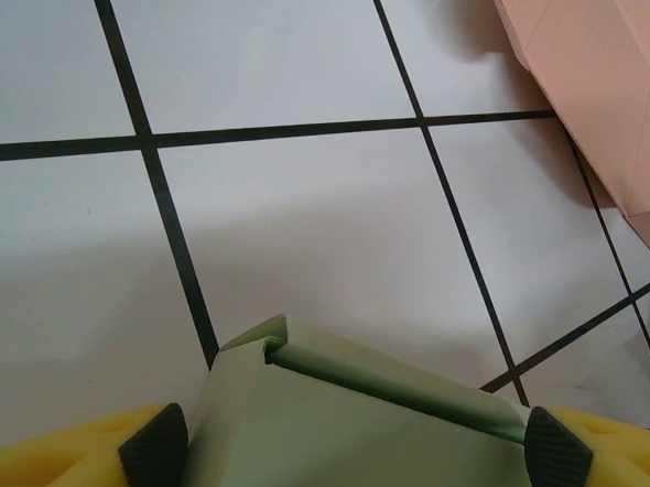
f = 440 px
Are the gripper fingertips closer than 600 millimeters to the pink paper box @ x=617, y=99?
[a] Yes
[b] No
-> [a] Yes
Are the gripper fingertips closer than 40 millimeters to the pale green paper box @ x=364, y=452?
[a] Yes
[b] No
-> [a] Yes
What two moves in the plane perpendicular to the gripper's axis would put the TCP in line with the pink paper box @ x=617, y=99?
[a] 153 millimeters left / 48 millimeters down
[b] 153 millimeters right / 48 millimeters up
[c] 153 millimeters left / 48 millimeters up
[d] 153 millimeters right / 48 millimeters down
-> [b] 153 millimeters right / 48 millimeters up
